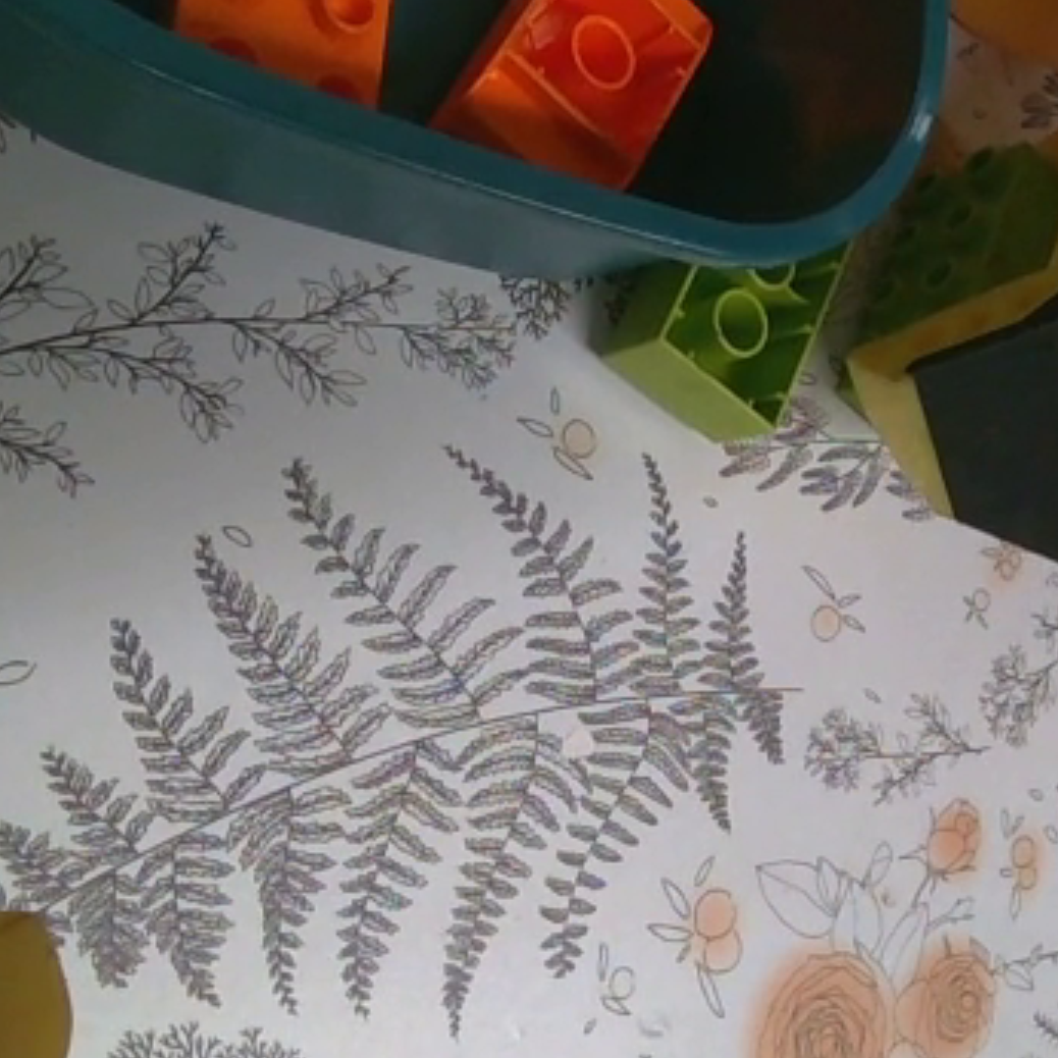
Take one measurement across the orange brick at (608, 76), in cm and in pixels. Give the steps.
Actual size ≈ 3.3 cm
Edge pixels: (505, 9), (667, 114)
Size in pixels = √((667 - 505)² + (114 - 9)²) = 193 px
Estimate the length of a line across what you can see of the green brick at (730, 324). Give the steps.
Actual size ≈ 3.6 cm
Edge pixels: (636, 287), (807, 355)
Size in pixels = √((807 - 636)² + (355 - 287)²) = 184 px
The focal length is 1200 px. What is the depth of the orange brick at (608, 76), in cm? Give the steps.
Distance = focal length · actual size / size in pixels = 1200 · 3.3 / 193 = 20.5 cm
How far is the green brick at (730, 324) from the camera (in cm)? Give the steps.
Distance = focal length · actual size / size in pixels = 1200 · 3.6 / 184 = 23.5 cm
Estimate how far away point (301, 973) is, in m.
0.193
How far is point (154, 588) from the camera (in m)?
0.184
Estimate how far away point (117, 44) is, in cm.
12.3
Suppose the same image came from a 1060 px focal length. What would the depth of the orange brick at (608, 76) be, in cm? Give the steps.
Distance = focal length · actual size / size in pixels = 1060 · 3.3 / 193 = 18.1 cm
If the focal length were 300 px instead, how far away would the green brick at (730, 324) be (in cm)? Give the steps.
Distance = focal length · actual size / size in pixels = 300 · 3.6 / 184 = 5.9 cm
